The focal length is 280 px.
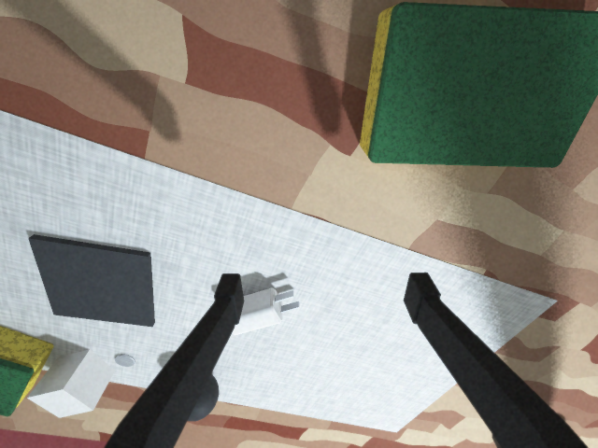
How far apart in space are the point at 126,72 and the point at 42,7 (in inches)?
1.62

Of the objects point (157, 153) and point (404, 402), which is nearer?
point (157, 153)

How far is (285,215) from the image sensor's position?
0.195 meters

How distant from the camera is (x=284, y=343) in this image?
26.9 cm

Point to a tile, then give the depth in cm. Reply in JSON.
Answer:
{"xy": [95, 280], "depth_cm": 21.6}

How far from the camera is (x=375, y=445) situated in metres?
0.393

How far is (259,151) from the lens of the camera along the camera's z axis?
0.566 feet

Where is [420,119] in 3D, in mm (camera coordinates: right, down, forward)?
(59, -51, 137)

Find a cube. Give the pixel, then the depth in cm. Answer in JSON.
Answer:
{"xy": [73, 384], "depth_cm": 24.4}

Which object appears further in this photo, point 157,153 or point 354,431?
point 354,431

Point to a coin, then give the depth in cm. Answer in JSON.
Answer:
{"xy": [124, 360], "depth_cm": 27.4}

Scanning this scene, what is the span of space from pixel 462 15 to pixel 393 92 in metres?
0.037

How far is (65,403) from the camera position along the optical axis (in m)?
0.247

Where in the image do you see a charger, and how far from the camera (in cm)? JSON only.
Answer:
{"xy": [263, 310], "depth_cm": 21.2}

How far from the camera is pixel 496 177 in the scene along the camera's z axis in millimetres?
185

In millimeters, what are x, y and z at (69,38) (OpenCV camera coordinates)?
(-115, -93, 141)

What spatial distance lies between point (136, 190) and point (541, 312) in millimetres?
346

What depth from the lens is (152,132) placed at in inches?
6.50

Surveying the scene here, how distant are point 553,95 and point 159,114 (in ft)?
0.661

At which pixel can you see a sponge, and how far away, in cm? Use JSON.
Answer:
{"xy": [478, 84], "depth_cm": 13.0}

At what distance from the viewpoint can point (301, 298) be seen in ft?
0.780

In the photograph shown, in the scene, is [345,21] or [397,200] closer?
[345,21]
